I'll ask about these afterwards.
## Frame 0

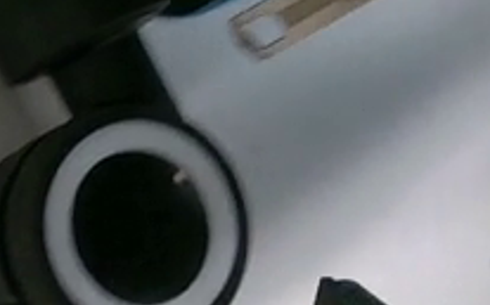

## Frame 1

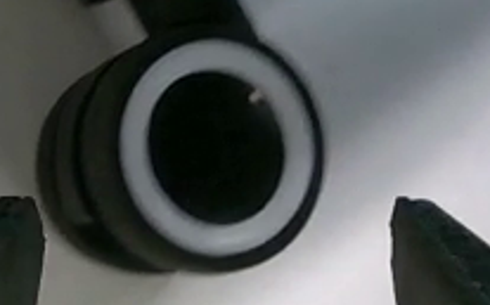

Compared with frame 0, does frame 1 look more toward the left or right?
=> left
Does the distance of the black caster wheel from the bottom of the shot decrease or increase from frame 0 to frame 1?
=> increase
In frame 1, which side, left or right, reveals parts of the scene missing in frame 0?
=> left
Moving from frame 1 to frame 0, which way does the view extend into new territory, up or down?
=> up
